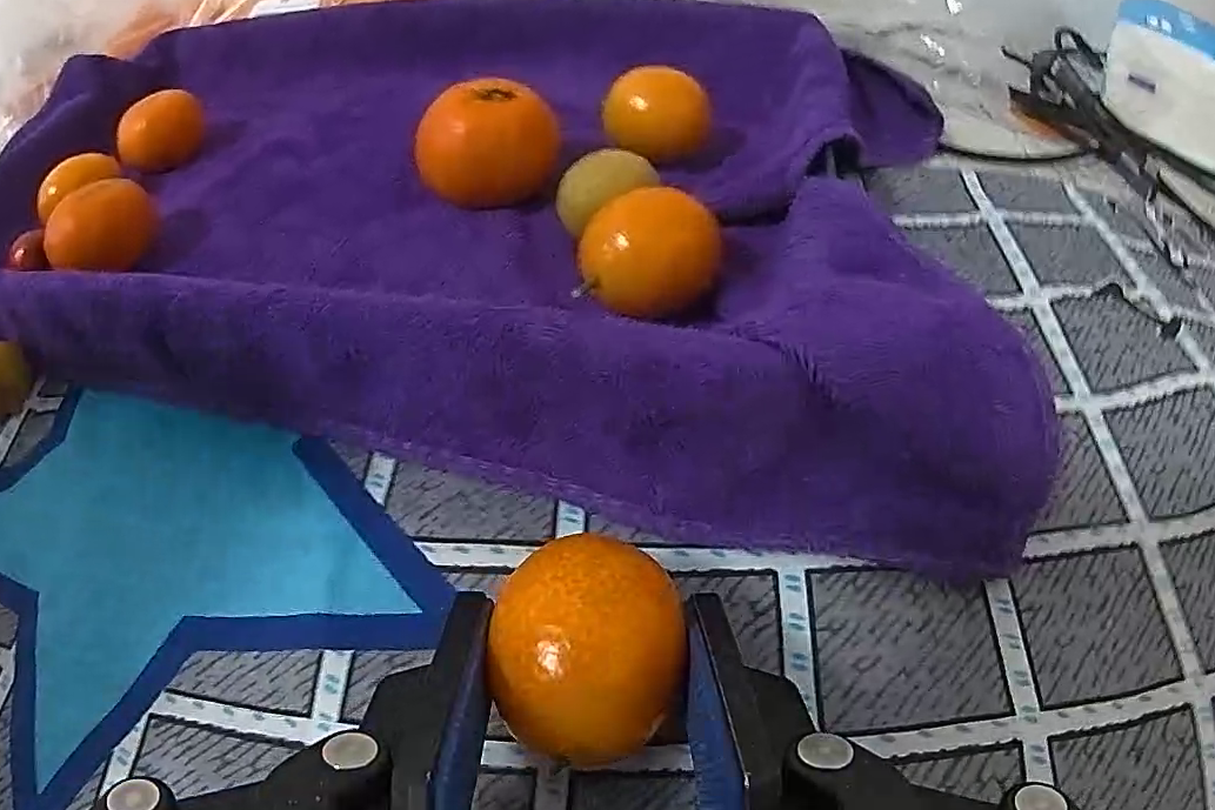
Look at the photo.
> Checking: how far is the orange at x=588, y=618 from the purple towel at x=850, y=407 in millimeters? Roughly is fine.
56 mm.
> Looking at the orange at x=588, y=618, how wide is it in millimeters? Roughly is fine.
29 mm.
> Please identify which of the purple towel at x=850, y=407 and the yellow-green fruit at x=595, y=179 is nearest the camera.
The purple towel.
